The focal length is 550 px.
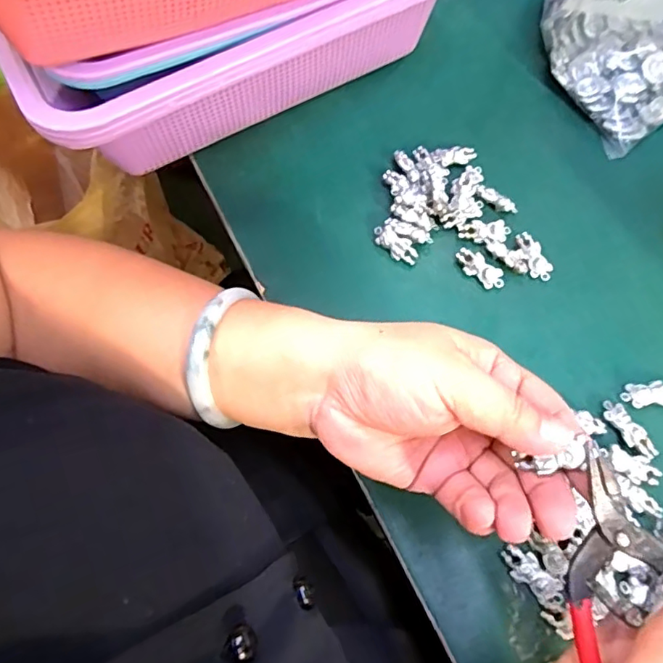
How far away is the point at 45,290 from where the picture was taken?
0.876ft

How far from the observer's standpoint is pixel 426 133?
38.6 centimetres

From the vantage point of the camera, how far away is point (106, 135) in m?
0.300

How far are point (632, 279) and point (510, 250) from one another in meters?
0.078

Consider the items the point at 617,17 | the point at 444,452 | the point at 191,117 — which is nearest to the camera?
the point at 444,452

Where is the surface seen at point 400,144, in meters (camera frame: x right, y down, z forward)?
(0.050, -0.135, 0.384)

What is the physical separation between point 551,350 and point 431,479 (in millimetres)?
137

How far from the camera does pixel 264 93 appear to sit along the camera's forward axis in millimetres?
354

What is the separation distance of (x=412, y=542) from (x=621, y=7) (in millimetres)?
395

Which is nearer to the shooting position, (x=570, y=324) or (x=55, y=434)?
(x=55, y=434)

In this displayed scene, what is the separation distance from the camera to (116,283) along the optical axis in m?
0.271

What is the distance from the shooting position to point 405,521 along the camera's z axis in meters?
0.299

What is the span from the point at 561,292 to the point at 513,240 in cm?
4.4

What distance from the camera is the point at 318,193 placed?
14.68 inches

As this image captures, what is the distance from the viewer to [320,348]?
236 mm

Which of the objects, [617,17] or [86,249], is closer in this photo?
[86,249]

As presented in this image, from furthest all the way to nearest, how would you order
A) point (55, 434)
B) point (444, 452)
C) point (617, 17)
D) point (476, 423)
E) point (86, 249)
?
point (617, 17) → point (86, 249) → point (444, 452) → point (476, 423) → point (55, 434)

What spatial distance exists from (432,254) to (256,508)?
7.91 inches

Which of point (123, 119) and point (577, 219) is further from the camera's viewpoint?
point (577, 219)

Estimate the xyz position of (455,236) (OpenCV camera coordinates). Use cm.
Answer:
(8.2, -6.3, 35.6)

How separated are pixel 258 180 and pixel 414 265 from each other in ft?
0.413

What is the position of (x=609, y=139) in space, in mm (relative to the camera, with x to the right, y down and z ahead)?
(200, -138, 379)

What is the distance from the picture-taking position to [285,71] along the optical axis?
33.5 centimetres
